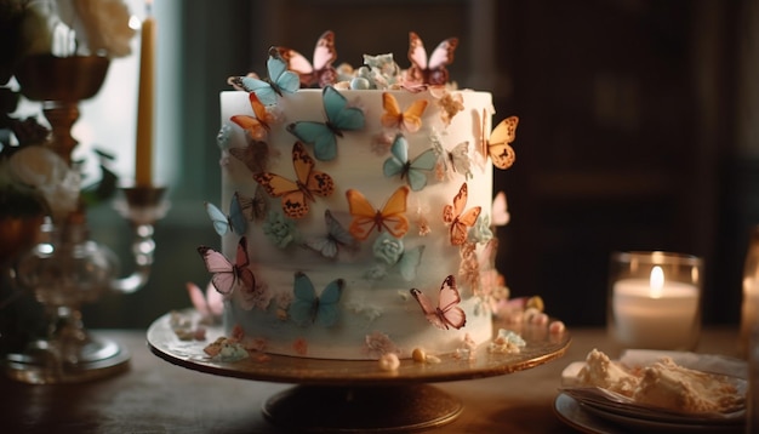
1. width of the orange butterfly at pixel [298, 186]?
4.1 centimeters.
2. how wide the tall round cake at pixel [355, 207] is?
17.1 centimeters.
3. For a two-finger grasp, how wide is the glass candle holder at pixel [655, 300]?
7.2 centimeters.
